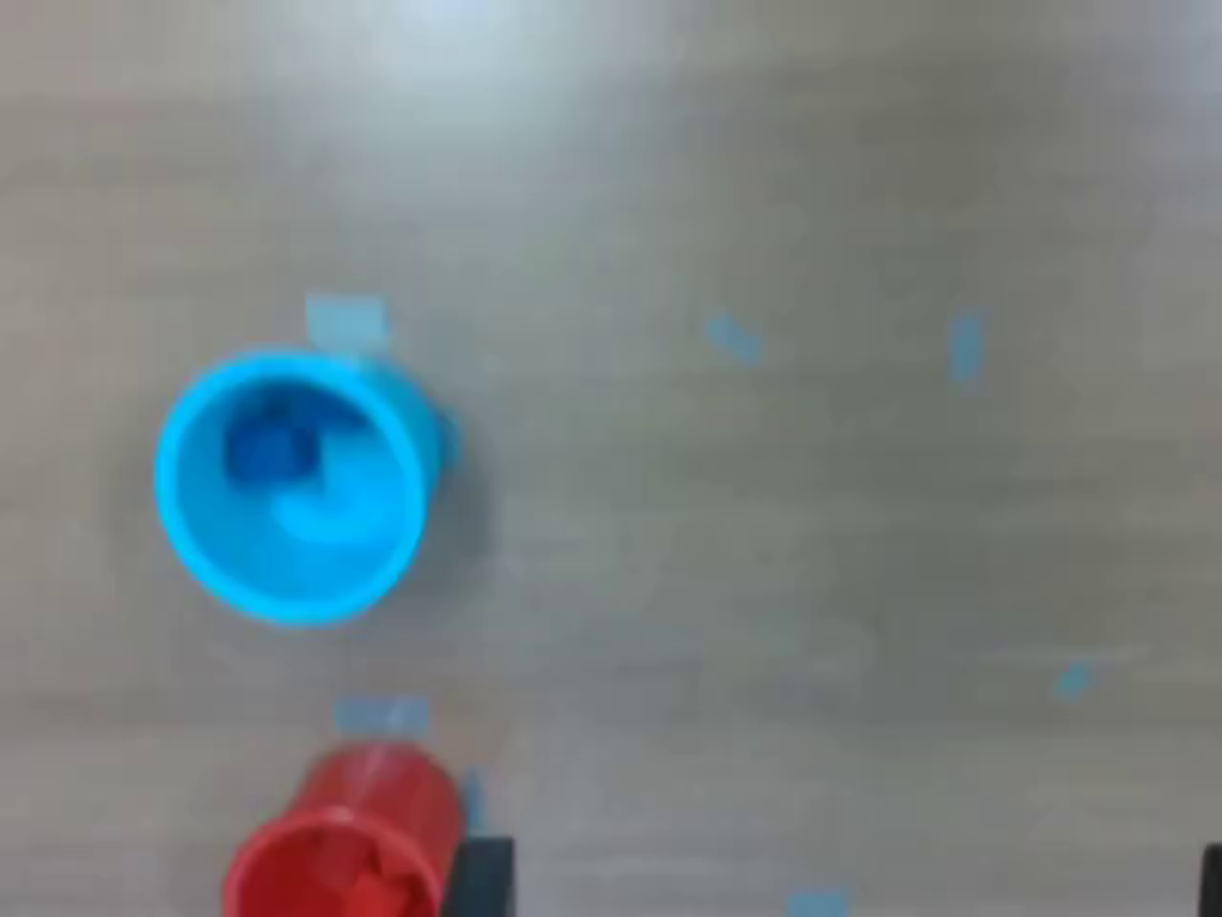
Suppose the image were accidentally flipped left-to-right. On which side of centre would the light-blue cup seen at (302,545) then be, left or right?
right

Suppose a robot must pull the red cup seen at (340,864), not push it, so it ends up further off-centre in the image. Which side of the red cup seen at (340,864) should the gripper hold, left or right?
left

Which half of the picture (right or left) would you mask so that the red cup seen at (340,864) stays visible?
right

